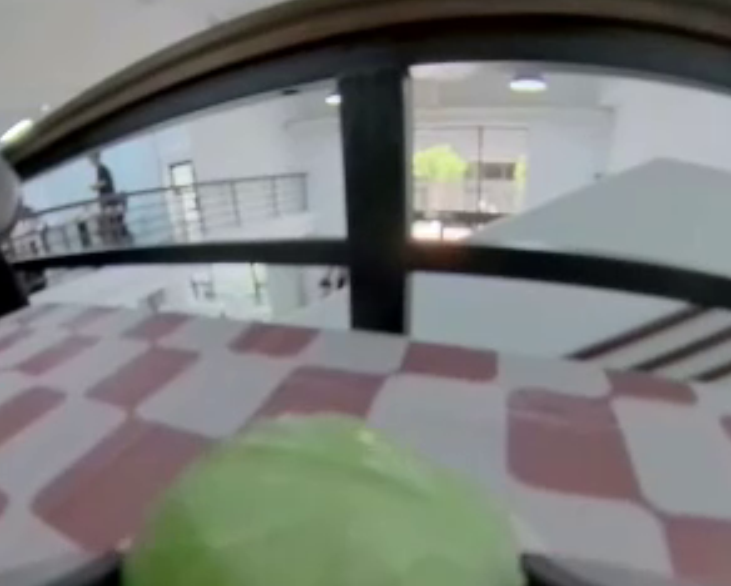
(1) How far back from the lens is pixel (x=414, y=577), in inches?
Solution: about 3.7 inches
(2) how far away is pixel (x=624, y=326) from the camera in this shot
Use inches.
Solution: about 56.6 inches
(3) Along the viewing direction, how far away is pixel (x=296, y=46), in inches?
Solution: about 11.3 inches
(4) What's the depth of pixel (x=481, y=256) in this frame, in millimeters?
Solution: about 322 millimeters
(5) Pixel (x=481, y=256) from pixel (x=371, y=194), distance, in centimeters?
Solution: about 10.6 centimeters
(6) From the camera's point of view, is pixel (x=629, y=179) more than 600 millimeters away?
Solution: yes
